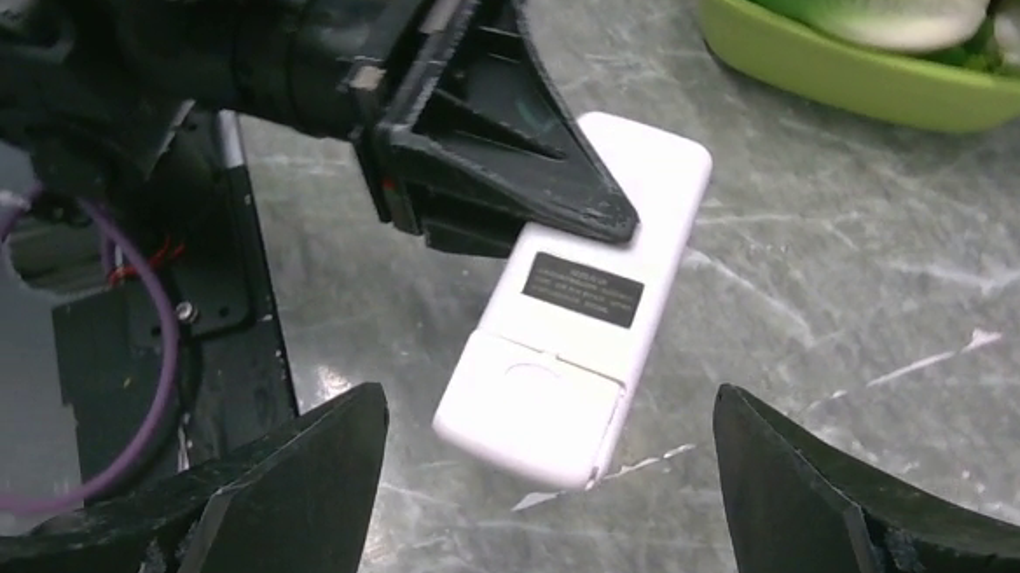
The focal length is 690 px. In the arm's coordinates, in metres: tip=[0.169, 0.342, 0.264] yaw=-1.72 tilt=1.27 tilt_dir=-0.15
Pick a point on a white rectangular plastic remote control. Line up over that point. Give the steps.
White rectangular plastic remote control: at (537, 399)
Spot straight below the gripper: (553, 452)
Offset right in the image ≈ -0.005 m
Offset up in the image ≈ 0.016 m
Image right, in the arm's axes = (cos(yaw), sin(yaw)) = (cos(-1.72), sin(-1.72)) = (-0.149, -0.989)
Image up, in the arm's axes = (-sin(yaw), cos(yaw)) = (0.989, -0.149)
Move = offset right × image right + offset up × image up = -0.005 × (-0.149, -0.989) + 0.016 × (0.989, -0.149) = (0.017, 0.003) m
Target = tip + move = (0.169, 0.342) + (0.017, 0.003) = (0.186, 0.345) m
Length of the move = √(0.017² + 0.003²) = 0.017 m
Lined up to begin with (within 0.02 m)? 0.017 < 0.02, so yes
